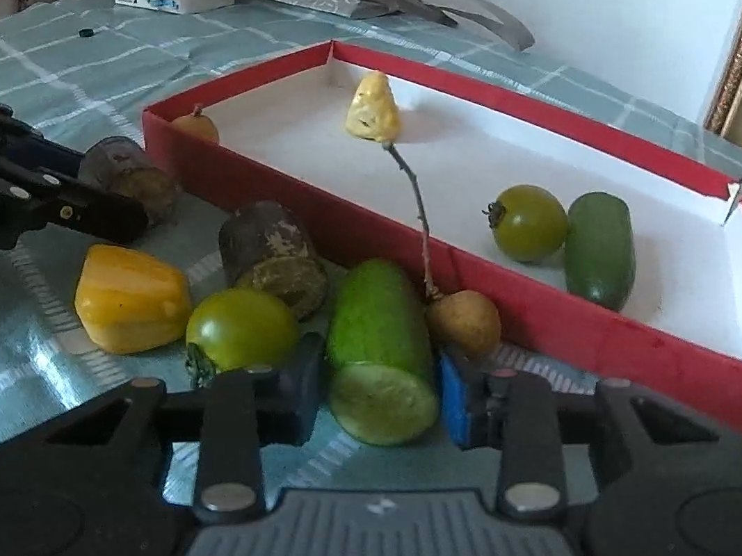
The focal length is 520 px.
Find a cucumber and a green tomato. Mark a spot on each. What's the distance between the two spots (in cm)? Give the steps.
Cucumber: at (378, 341), depth ~ 12.6 cm
Green tomato: at (528, 222), depth ~ 21.9 cm
Difference across the image ~ 7.1 cm
Depth difference = 21.9 - 12.6 = 9.3 cm
Distance = sqrt(difference across the image**2 + depth difference**2) = sqrt(7.1**2 + 9.3**2) = 11.7 cm
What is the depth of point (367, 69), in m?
0.371
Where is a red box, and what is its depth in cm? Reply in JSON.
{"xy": [737, 391], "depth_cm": 15.0}
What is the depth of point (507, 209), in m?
0.224
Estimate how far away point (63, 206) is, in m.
0.162
